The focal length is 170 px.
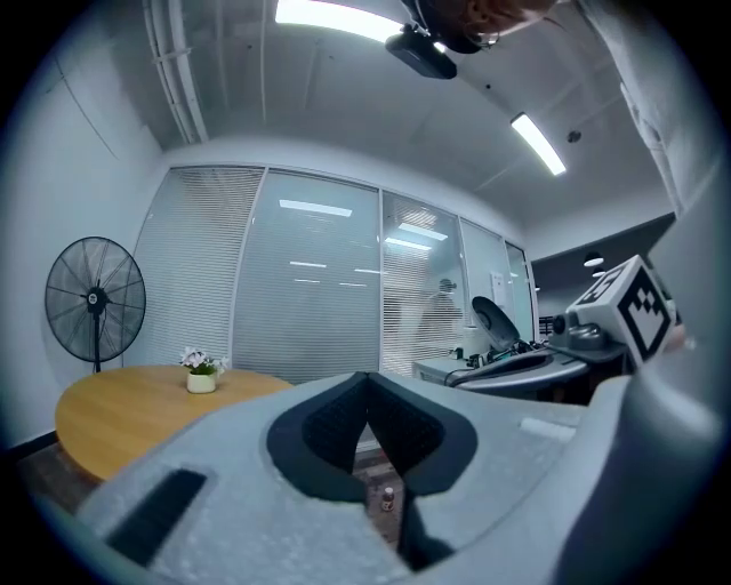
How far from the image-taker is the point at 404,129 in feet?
6.215

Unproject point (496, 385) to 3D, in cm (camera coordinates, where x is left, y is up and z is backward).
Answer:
(-8.8, -6.6, -9.0)

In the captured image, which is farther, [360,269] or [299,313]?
[360,269]

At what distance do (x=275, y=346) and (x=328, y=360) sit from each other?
38.1 cm

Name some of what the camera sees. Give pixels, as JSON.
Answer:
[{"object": "fan", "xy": [96, 299]}, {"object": "flower pot", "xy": [201, 367]}]

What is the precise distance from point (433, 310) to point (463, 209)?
1561 mm

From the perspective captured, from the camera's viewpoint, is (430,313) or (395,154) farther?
(395,154)

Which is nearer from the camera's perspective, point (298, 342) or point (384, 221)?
point (298, 342)

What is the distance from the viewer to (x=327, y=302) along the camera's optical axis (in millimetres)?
1246

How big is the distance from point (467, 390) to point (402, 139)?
2.825 meters

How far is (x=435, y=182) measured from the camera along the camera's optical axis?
78.05 inches

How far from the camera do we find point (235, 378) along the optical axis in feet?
2.387

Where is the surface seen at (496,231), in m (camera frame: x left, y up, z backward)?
(-2.113, 0.915, -2.322)

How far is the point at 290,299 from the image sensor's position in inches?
45.60

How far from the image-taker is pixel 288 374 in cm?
106.1

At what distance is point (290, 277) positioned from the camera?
1.185 meters

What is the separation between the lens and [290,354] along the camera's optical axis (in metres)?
1.092

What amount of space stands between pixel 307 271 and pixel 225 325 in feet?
2.286
